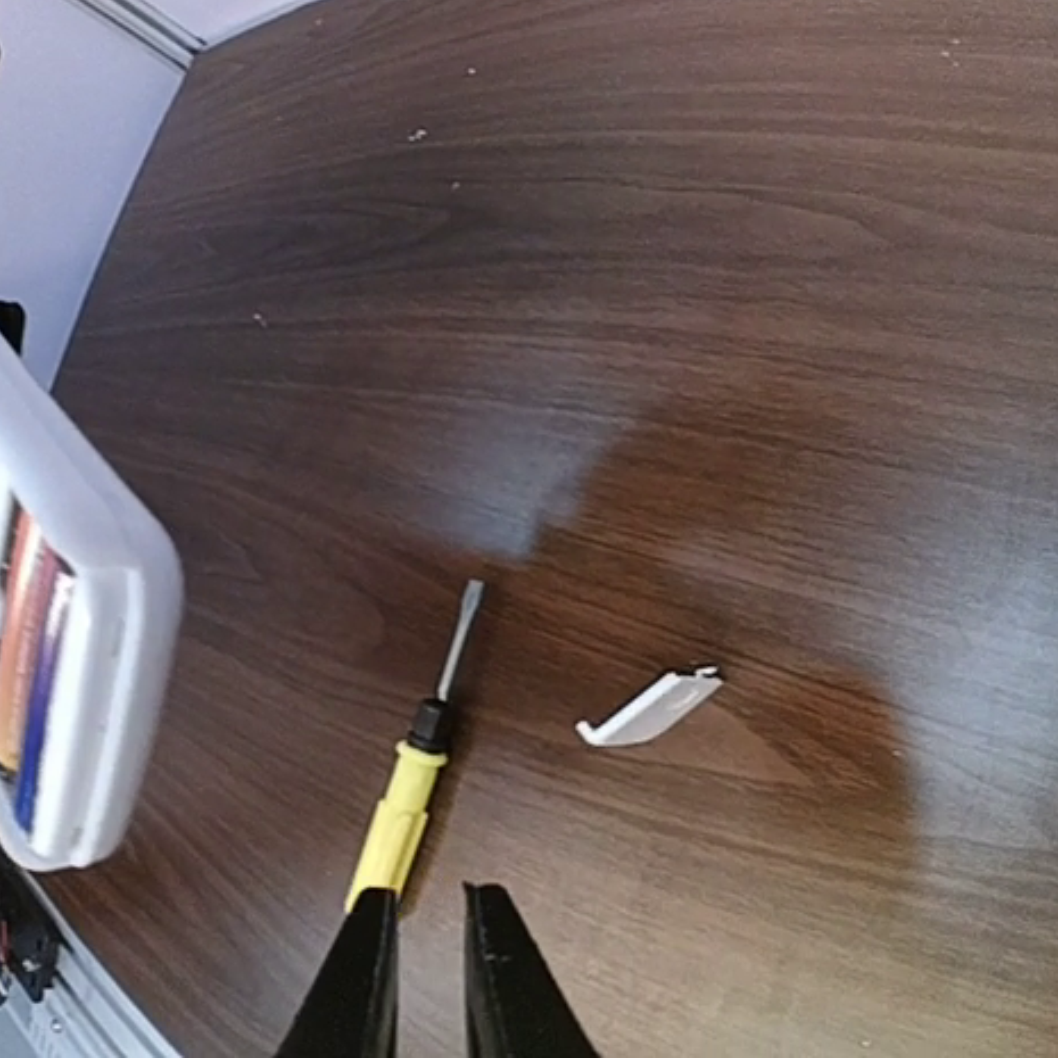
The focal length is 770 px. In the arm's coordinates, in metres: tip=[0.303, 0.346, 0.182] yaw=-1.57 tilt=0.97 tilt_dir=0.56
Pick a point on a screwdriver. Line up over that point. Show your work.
Screwdriver: pixel (399, 820)
Going straight down, the gripper lands at: (752, 824)
Error right in the image: about -0.129 m
Error up in the image: about 0.006 m
Image right, in the arm's axes = (cos(yaw), sin(yaw)) = (cos(-1.57), sin(-1.57)) = (0.001, -1.000)
Image up, in the arm's axes = (-sin(yaw), cos(yaw)) = (1.000, 0.001)
Move = error right * image right + error up * image up = -0.129 * (0.001, -1.000) + 0.006 * (1.000, 0.001) = (0.006, 0.129) m
New position = tip + move = (0.303, 0.346) + (0.006, 0.129) = (0.309, 0.475) m
Distance to move = sqrt(0.006^2 + 0.129^2) = 0.129 m
Lined up before moving (within 0.02 m)? 0.129 >= 0.02, so no
